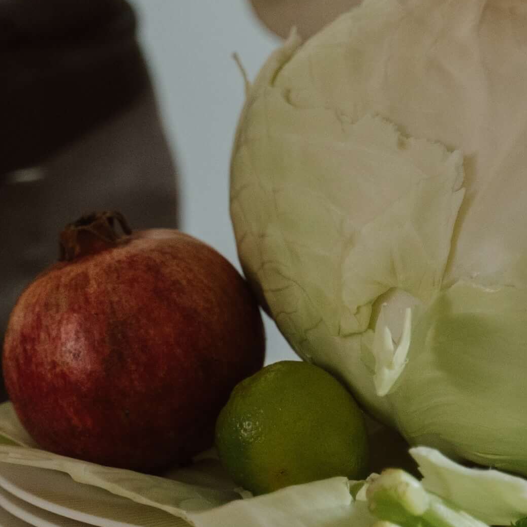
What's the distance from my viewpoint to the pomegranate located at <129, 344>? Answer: 1009 mm.
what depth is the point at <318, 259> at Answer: 1034 mm.
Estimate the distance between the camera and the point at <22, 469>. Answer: 1011 mm.
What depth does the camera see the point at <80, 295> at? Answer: 1024 mm.
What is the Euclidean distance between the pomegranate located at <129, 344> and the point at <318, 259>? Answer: 90 mm.
